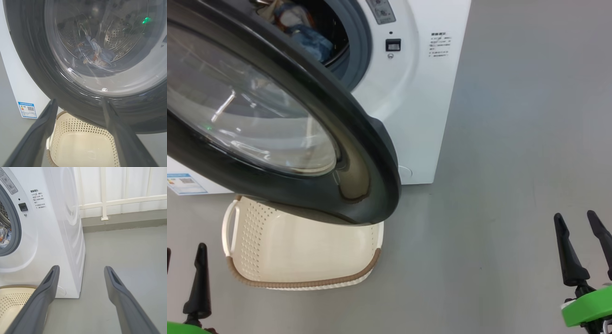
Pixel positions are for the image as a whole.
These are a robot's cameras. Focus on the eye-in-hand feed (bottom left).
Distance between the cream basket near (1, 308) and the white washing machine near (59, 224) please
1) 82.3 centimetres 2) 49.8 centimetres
2
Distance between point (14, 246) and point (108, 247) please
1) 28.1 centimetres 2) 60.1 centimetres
2
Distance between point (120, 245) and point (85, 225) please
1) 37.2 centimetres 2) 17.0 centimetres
1
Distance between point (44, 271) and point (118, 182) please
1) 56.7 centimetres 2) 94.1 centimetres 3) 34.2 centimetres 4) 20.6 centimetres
2
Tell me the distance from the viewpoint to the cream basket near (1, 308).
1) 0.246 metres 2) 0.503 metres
2
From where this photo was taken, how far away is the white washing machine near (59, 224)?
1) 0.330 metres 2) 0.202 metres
1
